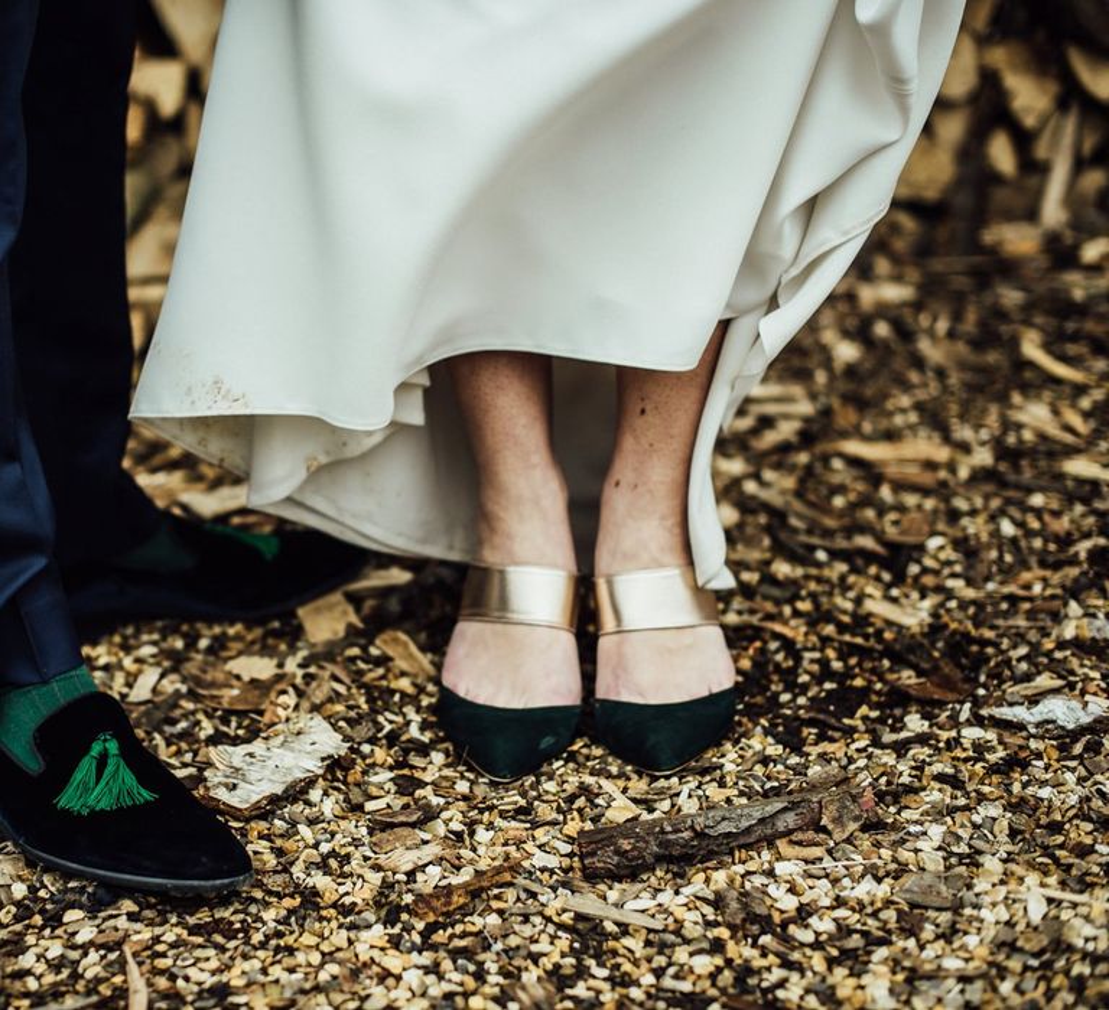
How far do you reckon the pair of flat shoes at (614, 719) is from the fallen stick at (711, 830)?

Roughly 0.12 metres.

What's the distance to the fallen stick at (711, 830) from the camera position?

Roughly 1.16 metres.

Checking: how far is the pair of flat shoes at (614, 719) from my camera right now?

Roughly 1.24 metres.

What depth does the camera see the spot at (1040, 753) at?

Roughly 1.22 metres.

